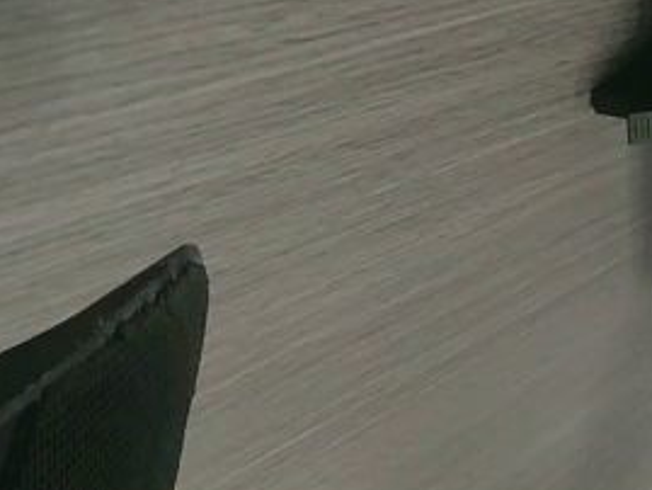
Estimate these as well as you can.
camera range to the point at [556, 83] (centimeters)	27
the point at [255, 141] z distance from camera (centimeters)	21
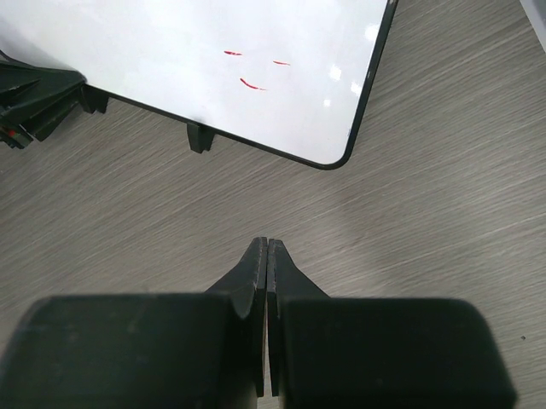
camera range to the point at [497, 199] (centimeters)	27
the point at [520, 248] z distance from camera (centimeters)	27
